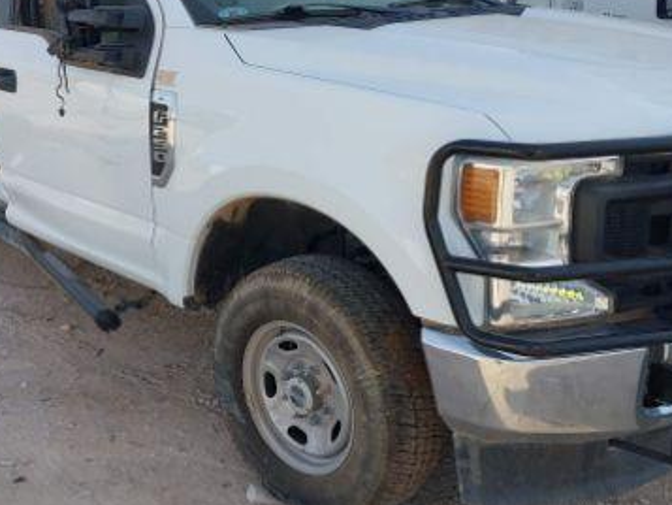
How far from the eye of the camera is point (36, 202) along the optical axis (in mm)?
4572

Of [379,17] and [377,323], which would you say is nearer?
[377,323]

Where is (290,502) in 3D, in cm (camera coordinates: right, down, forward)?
(-15, 84, 354)

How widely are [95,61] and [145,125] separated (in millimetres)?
384

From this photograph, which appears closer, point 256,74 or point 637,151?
point 637,151

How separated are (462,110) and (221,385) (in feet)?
4.66

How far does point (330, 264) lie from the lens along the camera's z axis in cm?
327

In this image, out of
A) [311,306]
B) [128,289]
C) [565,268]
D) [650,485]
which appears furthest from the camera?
[128,289]

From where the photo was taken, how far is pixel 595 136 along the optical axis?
276 cm

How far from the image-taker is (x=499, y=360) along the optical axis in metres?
2.75

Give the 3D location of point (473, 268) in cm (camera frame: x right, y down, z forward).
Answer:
(35, 4, 271)

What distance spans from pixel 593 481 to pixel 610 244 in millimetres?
758

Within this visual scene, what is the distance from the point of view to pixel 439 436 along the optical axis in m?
3.19

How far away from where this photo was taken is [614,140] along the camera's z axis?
270 cm

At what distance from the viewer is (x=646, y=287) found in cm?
291

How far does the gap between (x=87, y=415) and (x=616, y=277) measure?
2.42 m

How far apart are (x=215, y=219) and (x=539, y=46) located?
1.23m

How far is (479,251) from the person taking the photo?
2773mm

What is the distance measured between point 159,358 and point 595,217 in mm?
2664

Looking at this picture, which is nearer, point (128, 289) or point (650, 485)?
point (650, 485)

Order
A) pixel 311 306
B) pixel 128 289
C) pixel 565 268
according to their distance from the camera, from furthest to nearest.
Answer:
1. pixel 128 289
2. pixel 311 306
3. pixel 565 268

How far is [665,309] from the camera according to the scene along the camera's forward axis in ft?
9.55

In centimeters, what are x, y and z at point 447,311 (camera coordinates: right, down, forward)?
(30, 16, 283)
